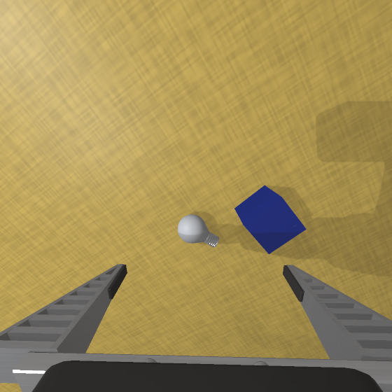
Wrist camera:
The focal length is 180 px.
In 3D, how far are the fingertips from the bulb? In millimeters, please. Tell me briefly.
About 48 millimeters from the bulb.
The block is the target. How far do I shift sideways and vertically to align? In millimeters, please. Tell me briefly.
Just 52 millimeters right and 17 millimeters up.
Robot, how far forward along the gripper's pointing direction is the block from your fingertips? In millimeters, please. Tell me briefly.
That'd be 39 millimeters.
